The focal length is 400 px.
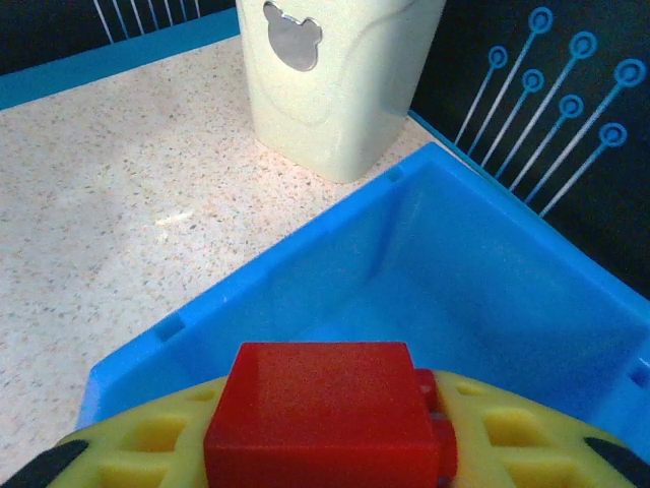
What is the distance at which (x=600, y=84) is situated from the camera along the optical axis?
0.921 feet

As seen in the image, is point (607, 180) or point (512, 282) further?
point (607, 180)

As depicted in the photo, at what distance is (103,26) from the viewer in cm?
43.9

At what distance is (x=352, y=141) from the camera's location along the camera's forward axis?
1.024 ft

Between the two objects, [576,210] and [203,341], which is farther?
[576,210]

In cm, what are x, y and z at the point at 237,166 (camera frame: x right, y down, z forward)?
(-8.0, -7.4, 35.8)

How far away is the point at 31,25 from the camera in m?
0.398

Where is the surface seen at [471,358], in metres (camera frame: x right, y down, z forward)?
(0.101, 0.077, 0.275)

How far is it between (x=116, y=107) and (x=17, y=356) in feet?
0.809

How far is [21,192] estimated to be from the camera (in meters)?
0.326

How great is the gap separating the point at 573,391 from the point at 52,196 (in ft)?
1.293

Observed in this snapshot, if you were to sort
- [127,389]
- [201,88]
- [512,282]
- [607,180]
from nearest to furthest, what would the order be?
[127,389]
[512,282]
[607,180]
[201,88]

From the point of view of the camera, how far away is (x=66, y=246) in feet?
0.992

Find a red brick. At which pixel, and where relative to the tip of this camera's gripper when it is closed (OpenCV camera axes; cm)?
[315,407], offset (-0.3, -0.6, -2.2)

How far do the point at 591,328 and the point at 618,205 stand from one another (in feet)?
0.542

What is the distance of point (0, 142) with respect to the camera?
0.352 m

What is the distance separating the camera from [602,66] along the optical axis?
0.274 metres

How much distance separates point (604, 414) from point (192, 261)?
0.265 m
